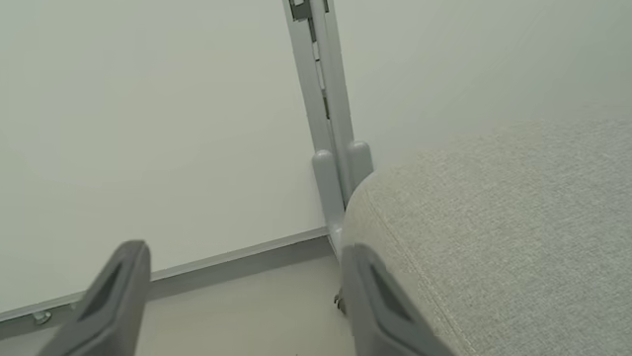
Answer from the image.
Prompt: Which of the spot at (x=520, y=342) and the spot at (x=366, y=123) is the camera farther from?
Response: The spot at (x=366, y=123).

Prompt: Would you say the spot at (x=364, y=138) or the spot at (x=469, y=167) is farther from the camera?
Response: The spot at (x=364, y=138).

Prompt: Along the viewing direction, how far away is the spot at (x=276, y=342)?
Response: 0.806 metres.

Prompt: Please tell me the depth of the spot at (x=18, y=141) as seen from the camera.
Response: 0.778 metres.

Prompt: How far away does the spot at (x=328, y=37) sit from the point where this was shot?
Response: 0.829 metres.

